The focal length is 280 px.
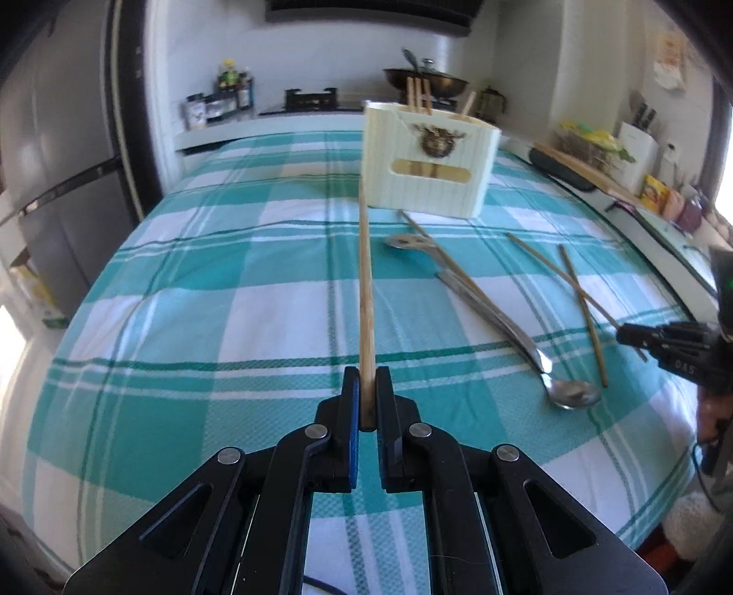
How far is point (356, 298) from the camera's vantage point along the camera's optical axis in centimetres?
22.0

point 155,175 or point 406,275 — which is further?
point 155,175

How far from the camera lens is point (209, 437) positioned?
0.13 meters

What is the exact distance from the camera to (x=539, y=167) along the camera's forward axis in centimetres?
59.8

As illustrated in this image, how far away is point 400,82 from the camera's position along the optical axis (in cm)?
76.7

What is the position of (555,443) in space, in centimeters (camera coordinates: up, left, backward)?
(-8.9, -12.2, -13.3)

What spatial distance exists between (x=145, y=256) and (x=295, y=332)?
0.724 ft

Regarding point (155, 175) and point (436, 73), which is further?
point (436, 73)

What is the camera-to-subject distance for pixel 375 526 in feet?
0.35

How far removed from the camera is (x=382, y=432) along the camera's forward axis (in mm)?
74

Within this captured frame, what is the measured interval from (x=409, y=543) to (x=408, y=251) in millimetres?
242

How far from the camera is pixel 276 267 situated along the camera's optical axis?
0.24m

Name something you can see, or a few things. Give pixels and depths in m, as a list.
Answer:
- slim wooden chopstick [365, 293]: 0.154 m
- checked woven cloth [183, 321]: 0.190 m

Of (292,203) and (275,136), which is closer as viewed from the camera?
(292,203)

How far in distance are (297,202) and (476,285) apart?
240 millimetres

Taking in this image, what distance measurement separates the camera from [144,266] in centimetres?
23.6

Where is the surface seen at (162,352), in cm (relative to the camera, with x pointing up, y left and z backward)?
(-3.6, 14.8, -16.7)

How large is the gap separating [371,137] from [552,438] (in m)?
0.33
